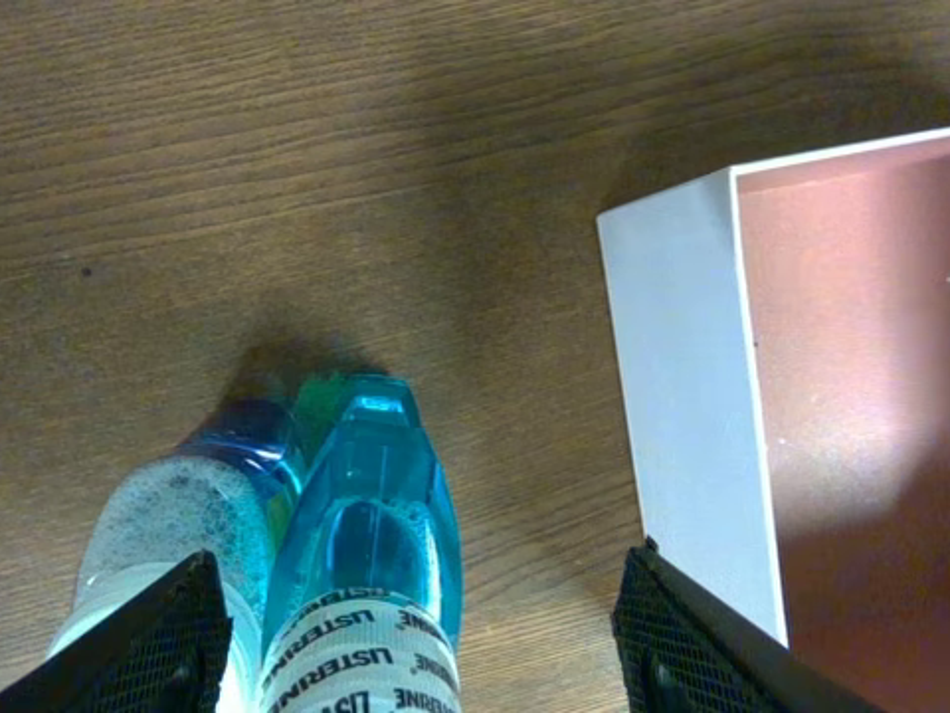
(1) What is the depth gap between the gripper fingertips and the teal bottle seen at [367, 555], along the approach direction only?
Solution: about 1.4 centimeters
